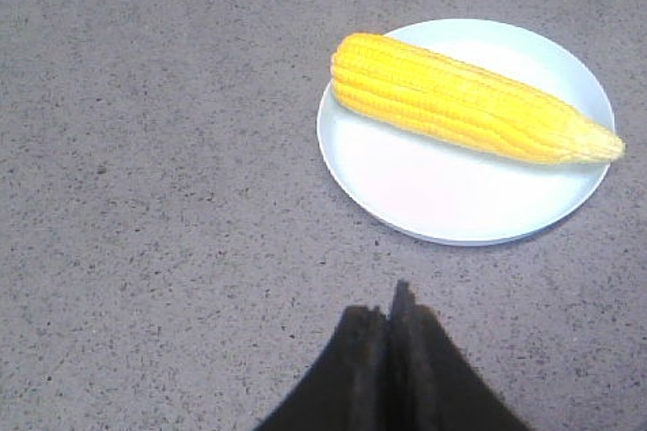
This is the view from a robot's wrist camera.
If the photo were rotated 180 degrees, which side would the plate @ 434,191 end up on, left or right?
Left
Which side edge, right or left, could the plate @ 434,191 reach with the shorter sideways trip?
Right
